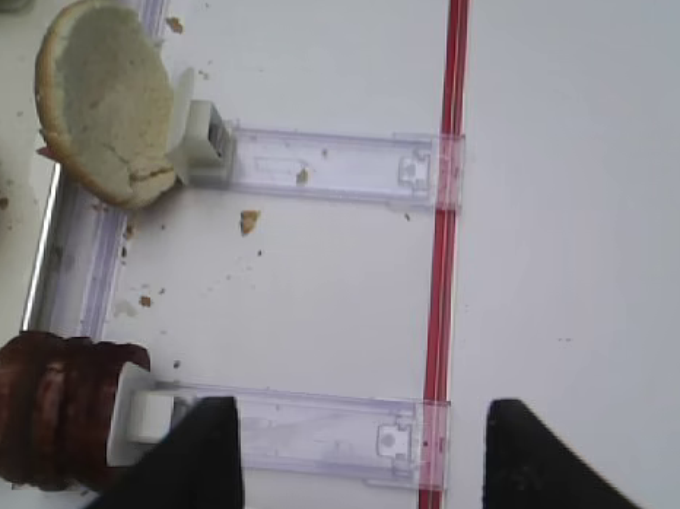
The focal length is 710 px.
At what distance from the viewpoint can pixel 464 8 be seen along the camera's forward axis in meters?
0.382

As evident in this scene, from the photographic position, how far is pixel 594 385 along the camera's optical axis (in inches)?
12.75

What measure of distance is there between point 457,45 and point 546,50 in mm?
47

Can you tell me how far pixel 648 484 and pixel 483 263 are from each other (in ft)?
0.399

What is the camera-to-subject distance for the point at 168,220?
1.168 feet

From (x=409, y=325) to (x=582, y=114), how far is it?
14.2 centimetres

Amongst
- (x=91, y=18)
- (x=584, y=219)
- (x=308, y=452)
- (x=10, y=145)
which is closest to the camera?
(x=91, y=18)

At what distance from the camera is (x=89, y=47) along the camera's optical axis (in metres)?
0.304

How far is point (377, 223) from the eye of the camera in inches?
13.81

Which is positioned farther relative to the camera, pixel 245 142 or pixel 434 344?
pixel 245 142

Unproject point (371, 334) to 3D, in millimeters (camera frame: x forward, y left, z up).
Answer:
(335, -15, -38)

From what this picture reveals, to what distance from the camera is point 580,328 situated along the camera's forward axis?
1.088 ft

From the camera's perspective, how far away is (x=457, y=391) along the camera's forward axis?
0.326 metres

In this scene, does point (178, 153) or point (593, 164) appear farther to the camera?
point (593, 164)

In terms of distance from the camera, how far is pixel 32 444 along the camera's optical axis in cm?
27.3

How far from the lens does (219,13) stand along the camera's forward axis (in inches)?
15.26

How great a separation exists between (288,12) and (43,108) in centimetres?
15.2

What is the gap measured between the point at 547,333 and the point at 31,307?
238 mm

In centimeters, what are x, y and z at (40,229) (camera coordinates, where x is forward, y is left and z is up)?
(35.6, 14.7, 1.2)

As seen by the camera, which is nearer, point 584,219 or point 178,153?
point 178,153

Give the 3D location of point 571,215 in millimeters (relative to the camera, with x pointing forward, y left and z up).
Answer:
(347, -114, 19)

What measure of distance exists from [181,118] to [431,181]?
4.87 inches

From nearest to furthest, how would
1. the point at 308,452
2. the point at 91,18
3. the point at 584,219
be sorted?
the point at 91,18 → the point at 308,452 → the point at 584,219
